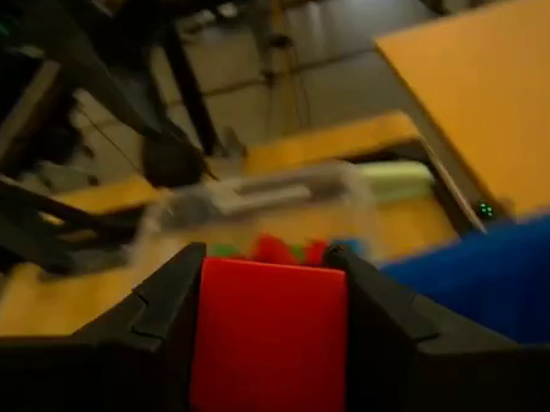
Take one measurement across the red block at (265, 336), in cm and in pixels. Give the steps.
Real size ≈ 3.1 cm
Endpoints: (196, 334), (346, 340)
Size in the image = √((346 - 196)² + (340 - 334)²) = 150 px
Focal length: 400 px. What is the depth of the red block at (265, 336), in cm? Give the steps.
Depth = focal length × real size / size in the image = 400 × 3.1 / 150 = 8.3 cm
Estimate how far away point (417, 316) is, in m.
0.07
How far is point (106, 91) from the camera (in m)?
0.18
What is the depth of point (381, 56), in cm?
98.1
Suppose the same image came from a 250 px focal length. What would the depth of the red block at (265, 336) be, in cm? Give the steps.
Depth = focal length × real size / size in the image = 250 × 3.1 / 150 = 5.2 cm
